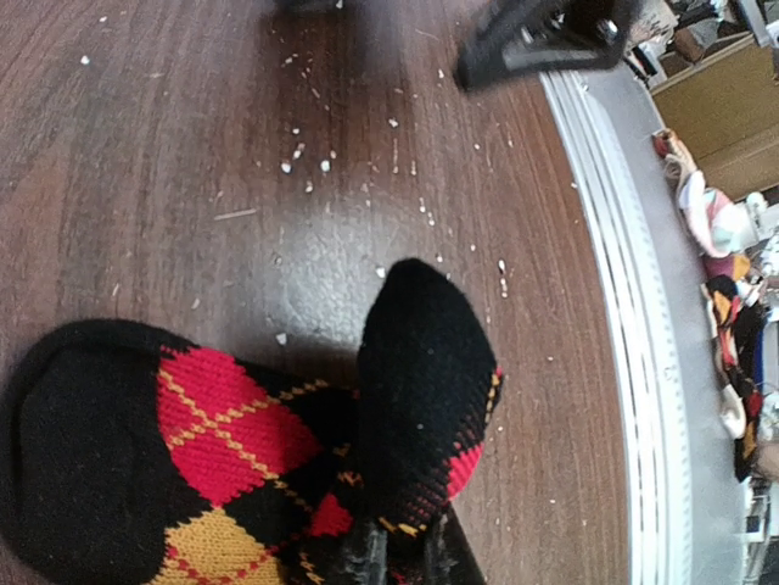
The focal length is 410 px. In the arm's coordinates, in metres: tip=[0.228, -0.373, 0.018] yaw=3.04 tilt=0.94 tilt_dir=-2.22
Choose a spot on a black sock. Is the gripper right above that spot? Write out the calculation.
Black sock: pixel (208, 462)
Spot straight below the gripper: (366, 508)
Offset right in the image ≈ -0.046 m
Offset up in the image ≈ 0.011 m
Image right, in the arm's axes = (cos(yaw), sin(yaw)) = (cos(3.04), sin(3.04)) = (-0.995, 0.101)
Image up, in the arm's axes = (-sin(yaw), cos(yaw)) = (-0.101, -0.995)
Move = offset right × image right + offset up × image up = -0.046 × (-0.995, 0.101) + 0.011 × (-0.101, -0.995) = (0.045, -0.016) m
Goal = tip + move = (0.228, -0.373) + (0.045, -0.016) = (0.273, -0.389) m
Length of the move = √(0.045² + (-0.016)²) = 0.048 m
Lined up (within 0.02 m)? 0.048 ≥ 0.02, so no
